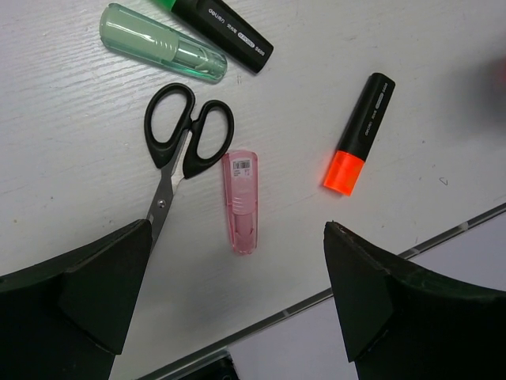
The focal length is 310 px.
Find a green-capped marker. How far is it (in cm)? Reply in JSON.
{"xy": [221, 28], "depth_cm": 21.2}
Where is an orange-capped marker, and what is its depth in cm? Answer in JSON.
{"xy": [360, 134], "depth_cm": 25.7}
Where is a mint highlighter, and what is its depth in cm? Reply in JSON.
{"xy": [162, 43], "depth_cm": 20.5}
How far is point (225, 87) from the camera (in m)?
0.235
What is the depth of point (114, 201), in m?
0.227
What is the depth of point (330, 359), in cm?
30.7
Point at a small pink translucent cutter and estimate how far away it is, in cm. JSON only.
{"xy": [241, 202], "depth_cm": 24.1}
